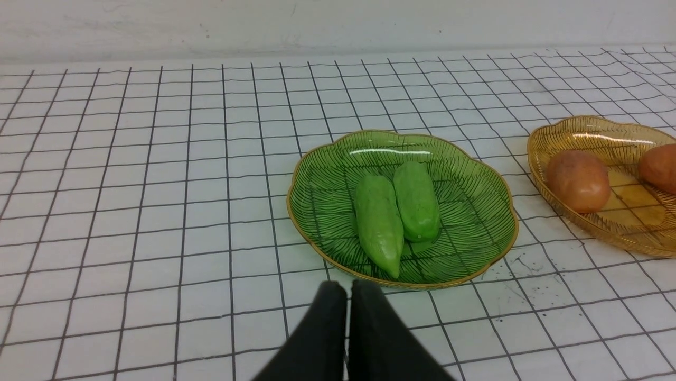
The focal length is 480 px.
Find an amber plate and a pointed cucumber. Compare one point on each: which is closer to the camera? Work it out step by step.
Amber plate: pixel (635, 223), depth ≈ 56.7 cm
Pointed cucumber: pixel (378, 221), depth ≈ 47.6 cm
Compare the depths: 47.6 < 56.7
Closer to the camera: pointed cucumber
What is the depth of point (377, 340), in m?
0.086
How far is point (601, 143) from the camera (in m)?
0.649
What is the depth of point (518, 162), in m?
0.642
